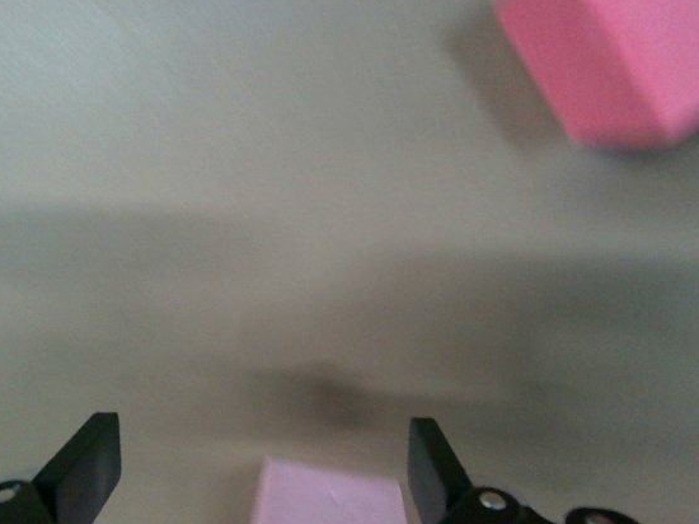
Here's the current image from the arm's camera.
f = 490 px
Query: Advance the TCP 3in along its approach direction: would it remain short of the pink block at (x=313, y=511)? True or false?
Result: False.
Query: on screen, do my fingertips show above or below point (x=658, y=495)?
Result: In the camera image, the fingertips are above point (x=658, y=495).
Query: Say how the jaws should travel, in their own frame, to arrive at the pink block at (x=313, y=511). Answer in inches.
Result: Move 0.7in to the right, 2.0in down and 1.6in forward.
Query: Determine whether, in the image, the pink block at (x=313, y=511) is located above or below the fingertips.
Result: In the image, the pink block at (x=313, y=511) is below the fingertips.
